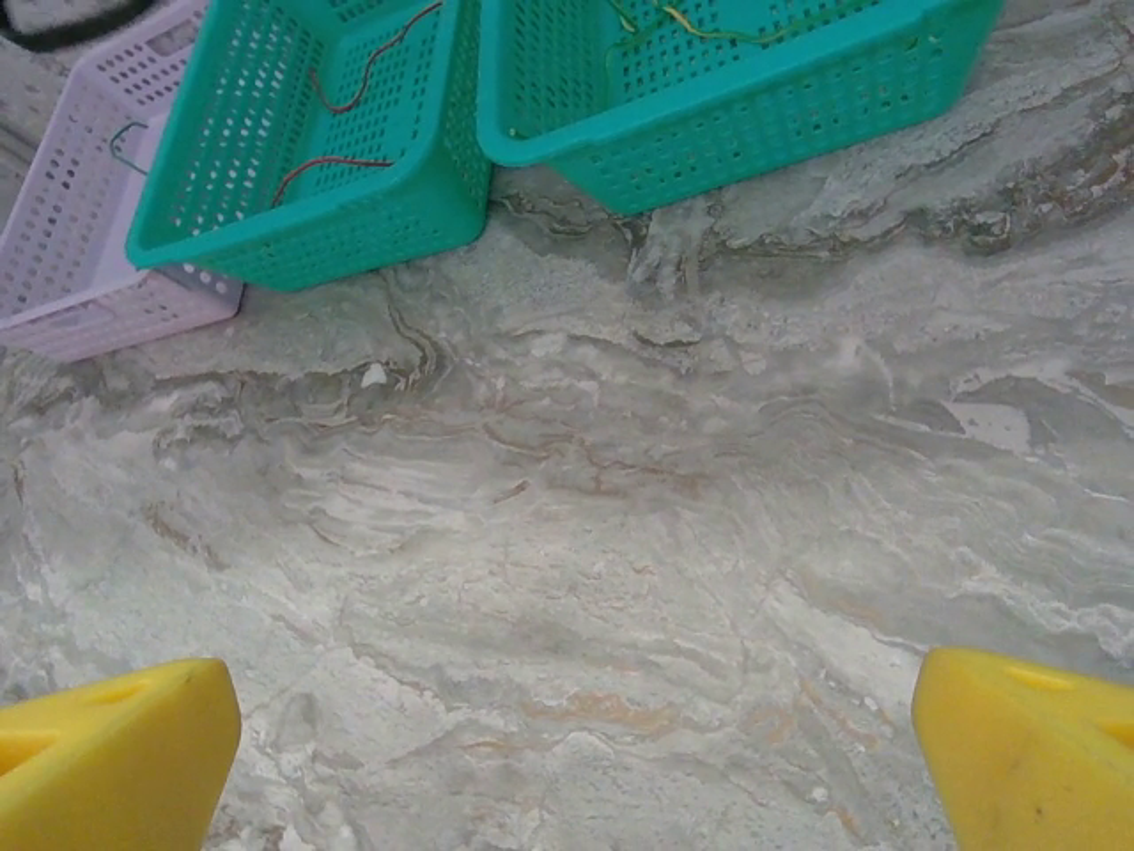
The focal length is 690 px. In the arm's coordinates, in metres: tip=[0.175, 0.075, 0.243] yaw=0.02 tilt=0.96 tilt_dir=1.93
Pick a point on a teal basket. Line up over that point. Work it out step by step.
Teal basket: pixel (651, 114)
Going straight down, the gripper lands at: (822, 724)
Offset right in the image ≈ -0.016 m
Offset up in the image ≈ 0.247 m
Image right, in the arm's axes = (cos(yaw), sin(yaw)) = (cos(0.02), sin(0.02)) = (1.000, 0.020)
Image up, in the arm's axes = (-sin(yaw), cos(yaw)) = (-0.020, 1.000)
Move = offset right × image right + offset up × image up = -0.016 × (1.000, 0.020) + 0.247 × (-0.020, 1.000) = (-0.021, 0.247) m
Goal = tip + move = (0.175, 0.075) + (-0.021, 0.247) = (0.154, 0.322) m
Length of the move = √((-0.021)² + 0.247²) = 0.248 m
Lined up already (within 0.02 m)? 0.248 ≥ 0.02, so no
